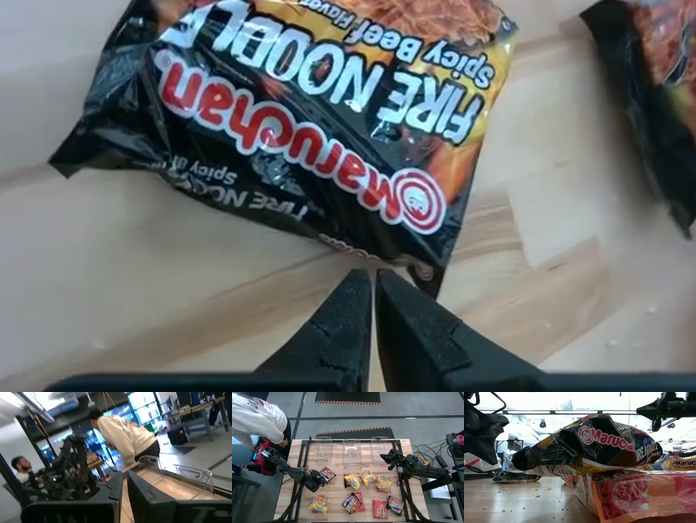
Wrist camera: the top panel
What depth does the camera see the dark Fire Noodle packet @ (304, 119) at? Its depth is about 12.2cm.
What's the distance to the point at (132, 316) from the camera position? Maybe 12.7cm.
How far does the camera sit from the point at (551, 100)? About 20.8cm from the camera.
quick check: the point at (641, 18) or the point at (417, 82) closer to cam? Pretty sure it's the point at (417, 82).
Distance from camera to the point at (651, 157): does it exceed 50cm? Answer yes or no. no
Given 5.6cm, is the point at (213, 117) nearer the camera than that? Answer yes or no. no
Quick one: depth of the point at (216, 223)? It's 14.1cm away.
